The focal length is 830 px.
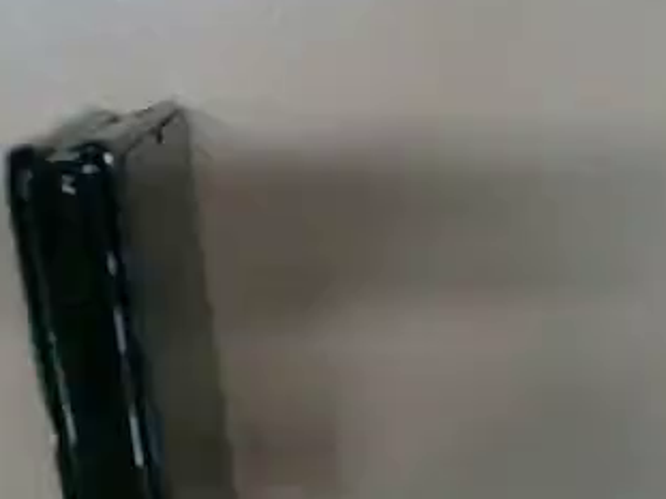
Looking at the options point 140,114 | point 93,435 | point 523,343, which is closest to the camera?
point 93,435

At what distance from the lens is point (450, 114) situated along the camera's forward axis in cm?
15.6

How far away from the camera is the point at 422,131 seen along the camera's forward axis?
156 millimetres

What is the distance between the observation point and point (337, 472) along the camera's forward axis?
171 millimetres

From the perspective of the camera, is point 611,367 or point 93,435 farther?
point 611,367

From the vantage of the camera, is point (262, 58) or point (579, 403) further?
point (579, 403)

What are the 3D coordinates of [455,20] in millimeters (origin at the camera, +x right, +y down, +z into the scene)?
(21, -40, 152)

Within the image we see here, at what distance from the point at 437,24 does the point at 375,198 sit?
32 mm

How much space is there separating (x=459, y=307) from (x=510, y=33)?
51mm

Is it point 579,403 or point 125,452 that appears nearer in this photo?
point 125,452

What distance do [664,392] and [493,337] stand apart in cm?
3.8

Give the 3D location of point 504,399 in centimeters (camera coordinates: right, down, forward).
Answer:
(3.4, 3.1, 17.1)

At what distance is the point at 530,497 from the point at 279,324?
0.066 metres

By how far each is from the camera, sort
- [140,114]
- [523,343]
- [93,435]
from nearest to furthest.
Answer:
[93,435]
[140,114]
[523,343]

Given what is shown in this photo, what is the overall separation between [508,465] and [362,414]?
0.033 meters

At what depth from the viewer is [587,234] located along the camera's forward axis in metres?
0.164

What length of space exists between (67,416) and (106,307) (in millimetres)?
15

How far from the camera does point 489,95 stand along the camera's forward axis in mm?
156

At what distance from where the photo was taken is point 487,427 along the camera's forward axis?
17.2 centimetres

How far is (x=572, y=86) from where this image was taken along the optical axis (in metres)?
0.157

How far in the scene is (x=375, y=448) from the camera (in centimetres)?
17.1

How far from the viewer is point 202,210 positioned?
6.10 inches

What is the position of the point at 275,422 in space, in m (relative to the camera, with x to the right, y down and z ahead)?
(-0.012, 0.035, 0.167)
